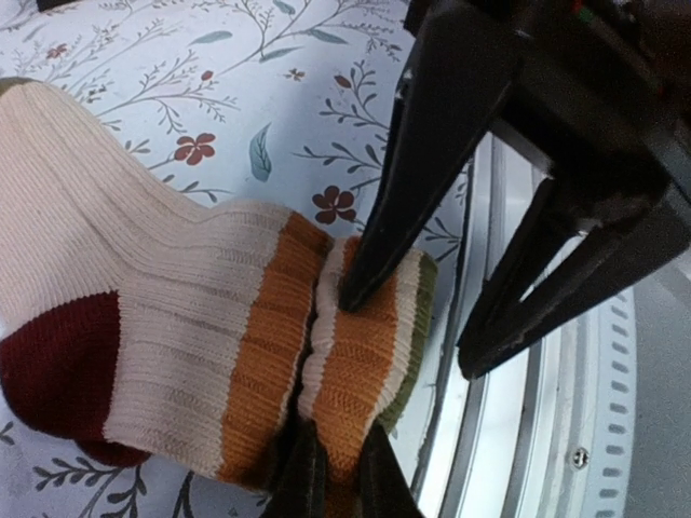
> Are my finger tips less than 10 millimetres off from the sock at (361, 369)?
Nope
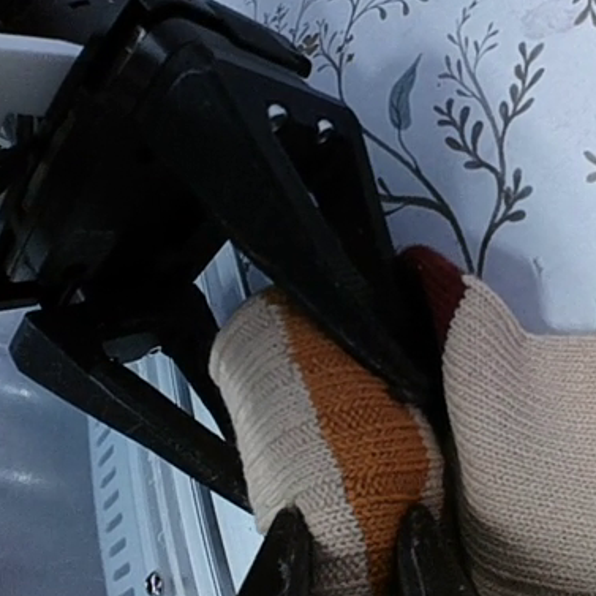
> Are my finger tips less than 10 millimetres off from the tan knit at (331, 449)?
Nope
